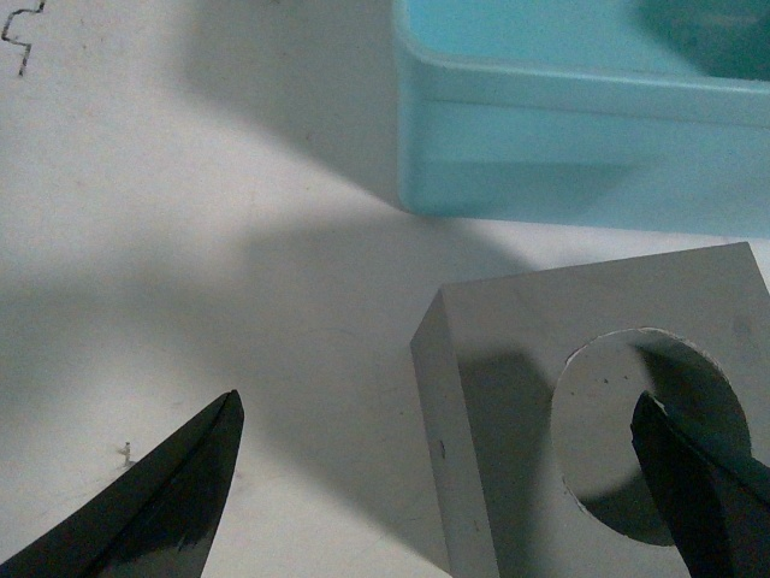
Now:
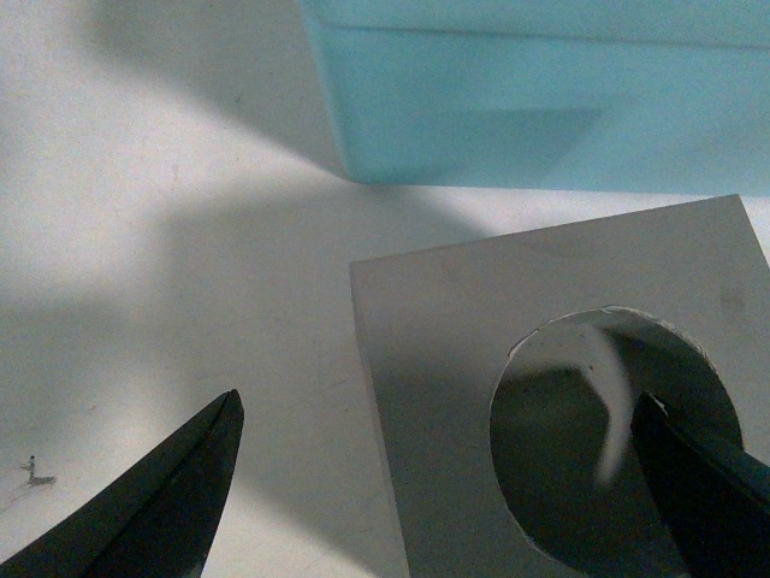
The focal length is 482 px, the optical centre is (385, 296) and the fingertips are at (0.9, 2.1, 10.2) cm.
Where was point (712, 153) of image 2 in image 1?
[717, 203]
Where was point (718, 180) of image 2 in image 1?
[719, 223]
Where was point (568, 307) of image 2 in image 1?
[612, 327]
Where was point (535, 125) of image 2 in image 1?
[576, 175]
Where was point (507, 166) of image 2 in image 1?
[544, 206]
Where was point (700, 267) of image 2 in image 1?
[717, 299]
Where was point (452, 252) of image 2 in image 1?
[521, 280]
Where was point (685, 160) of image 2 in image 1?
[694, 208]
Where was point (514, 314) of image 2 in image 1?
[569, 331]
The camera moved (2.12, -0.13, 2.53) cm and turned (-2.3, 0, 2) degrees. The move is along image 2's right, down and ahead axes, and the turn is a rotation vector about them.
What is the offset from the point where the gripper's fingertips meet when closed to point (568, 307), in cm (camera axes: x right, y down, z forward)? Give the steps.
Match in image 1: (612, 327)
Lens distortion: small
With the camera's turn undone = (612, 327) rotated by (2.3, 0, -2) degrees = (612, 300)
Shift in x = 612 - 568 = 44 px
Pixels from centre = 612 - 385 = 227 px
Depth = (focal length * move right - pixels from centre * move ahead) / shift = (482 * 2.12 - 227 * 2.53) / 44 = (1021.84 - 574.31) / 44 = 447.53 / 44 = 10.2 cm
Right of the camera = (x - centre x) * depth / focal length = (568 - 385) * 10.2 / 482 = 3.9 cm
Down from the camera = (y - centre y) * depth / focal length = (307 - 296) * 10.2 / 482 = 0.2 cm
From the fingertips = (right, down, depth) - fingertips = (3.9, 0.2, 10.2) - (0.9, 2.1, 10.2) = (3.0, -1.9, 0.0) cm
Would closing now pinch that exact spot? maybe
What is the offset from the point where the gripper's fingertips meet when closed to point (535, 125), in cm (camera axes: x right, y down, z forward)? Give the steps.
Match in image 1: (576, 175)
Lens distortion: small
With the camera's turn undone = (576, 175) rotated by (2.3, 0, -2) degrees = (573, 148)
Shift in x = 573 - 535 = 38 px
Pixels from centre = 573 - 385 = 188 px
Depth = (focal length * move right - pixels from centre * move ahead) / shift = (482 * 2.12 - 188 * 2.53) / 38 = (1021.84 - 475.64) / 38 = 546.2 / 38 = 14.4 cm
Right of the camera = (x - centre x) * depth / focal length = (535 - 385) * 14.4 / 482 = 4.5 cm
Down from the camera = (y - centre y) * depth / focal length = (125 - 296) * 14.4 / 482 = -5.1 cm
From the fingertips = (right, down, depth) - fingertips = (4.5, -5.1, 14.4) - (0.9, 2.1, 10.2) = (3.6, -7.2, 4.2) cm
Would closing now pinch that exact spot? no
